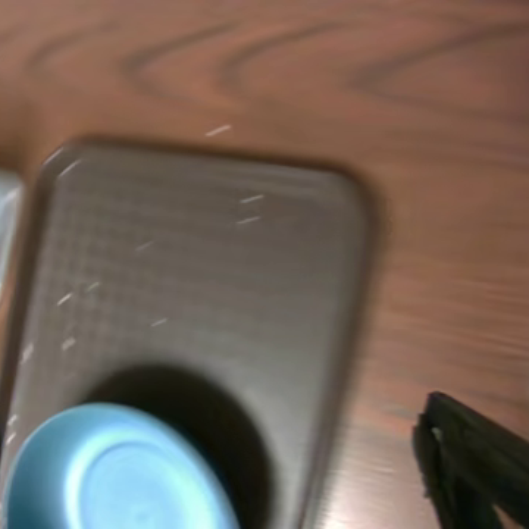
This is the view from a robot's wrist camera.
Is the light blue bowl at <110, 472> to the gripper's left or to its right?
left
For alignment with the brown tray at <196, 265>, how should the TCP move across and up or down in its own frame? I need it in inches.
0.2 in left and 3.5 in down
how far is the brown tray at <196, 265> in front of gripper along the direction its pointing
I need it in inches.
10.7 in
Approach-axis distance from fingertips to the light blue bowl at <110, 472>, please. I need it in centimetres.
21.8 cm
